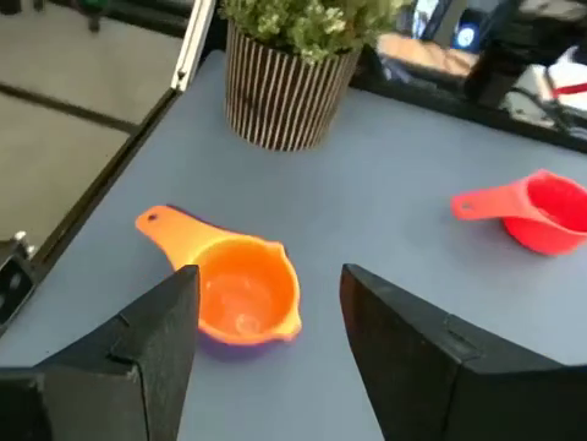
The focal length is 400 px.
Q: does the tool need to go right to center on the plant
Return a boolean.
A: True
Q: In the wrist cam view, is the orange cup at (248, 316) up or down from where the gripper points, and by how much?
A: 10.4 cm down.
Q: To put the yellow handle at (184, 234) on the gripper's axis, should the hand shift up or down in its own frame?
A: Down.
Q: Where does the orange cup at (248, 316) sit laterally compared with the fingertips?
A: 0.6 cm to the left.
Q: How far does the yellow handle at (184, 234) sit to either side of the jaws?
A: 5.2 cm to the left.
